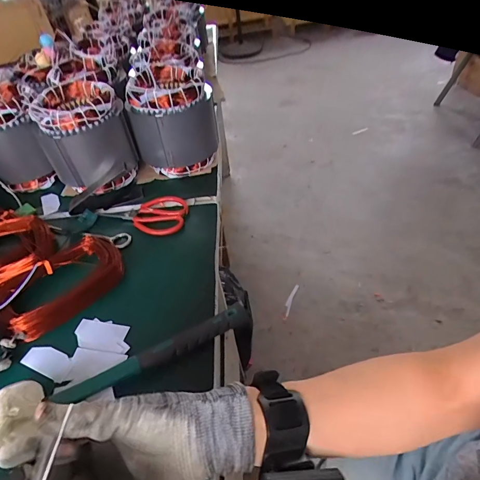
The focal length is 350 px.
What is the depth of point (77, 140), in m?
0.57
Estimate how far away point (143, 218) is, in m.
0.60
